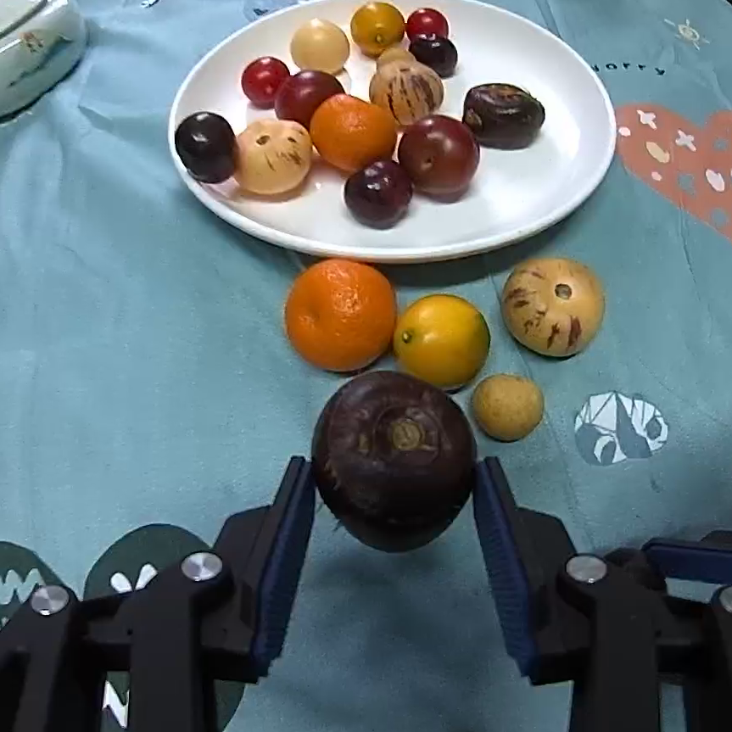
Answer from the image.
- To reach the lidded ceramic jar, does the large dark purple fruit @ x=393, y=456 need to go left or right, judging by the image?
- Left.
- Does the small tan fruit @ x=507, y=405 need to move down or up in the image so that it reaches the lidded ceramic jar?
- Up.
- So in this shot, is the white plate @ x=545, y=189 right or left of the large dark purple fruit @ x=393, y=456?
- Right.
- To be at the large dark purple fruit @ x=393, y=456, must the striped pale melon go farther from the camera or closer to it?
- Closer.
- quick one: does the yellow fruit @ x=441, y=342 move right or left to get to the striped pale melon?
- Right.
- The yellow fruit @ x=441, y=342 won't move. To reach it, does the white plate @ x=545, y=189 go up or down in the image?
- Down.
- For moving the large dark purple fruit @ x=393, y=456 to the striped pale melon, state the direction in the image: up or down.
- Up.
